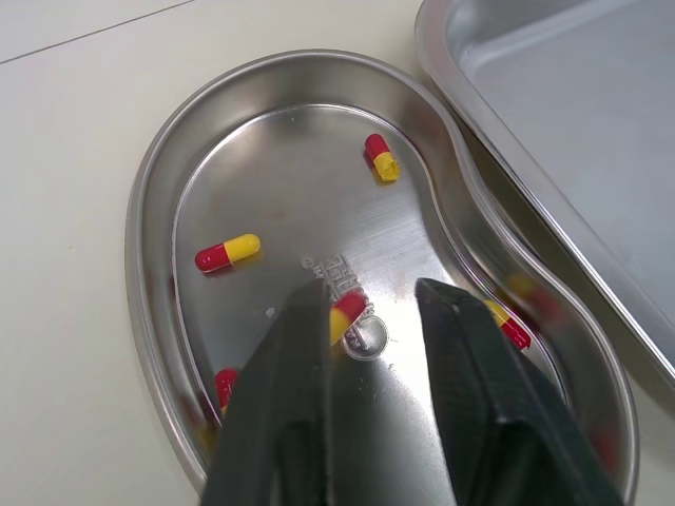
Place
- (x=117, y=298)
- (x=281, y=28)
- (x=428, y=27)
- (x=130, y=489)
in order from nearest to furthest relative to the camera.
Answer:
(x=130, y=489) → (x=117, y=298) → (x=428, y=27) → (x=281, y=28)

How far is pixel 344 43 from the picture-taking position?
19.0 cm

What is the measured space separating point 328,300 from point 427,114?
9.0cm

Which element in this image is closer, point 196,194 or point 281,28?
point 196,194

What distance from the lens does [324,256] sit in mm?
146

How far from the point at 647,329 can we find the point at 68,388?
0.554 ft

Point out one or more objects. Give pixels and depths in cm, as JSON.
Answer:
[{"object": "red-yellow capsule", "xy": [347, 311], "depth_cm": 13.3}]

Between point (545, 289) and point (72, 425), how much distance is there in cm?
14.5

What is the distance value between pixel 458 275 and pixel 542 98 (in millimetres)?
95

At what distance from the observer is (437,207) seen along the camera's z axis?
15.2 cm

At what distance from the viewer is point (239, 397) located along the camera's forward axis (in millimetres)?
65

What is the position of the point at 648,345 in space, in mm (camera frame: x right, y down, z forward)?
(85, 25, 112)

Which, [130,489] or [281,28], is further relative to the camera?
[281,28]

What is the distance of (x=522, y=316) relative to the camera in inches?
5.25

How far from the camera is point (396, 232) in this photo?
0.149 m

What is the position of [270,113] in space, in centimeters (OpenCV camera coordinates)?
(-2.7, -5.5, 16.2)

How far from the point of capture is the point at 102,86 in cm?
17.8

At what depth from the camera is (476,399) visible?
6.2cm
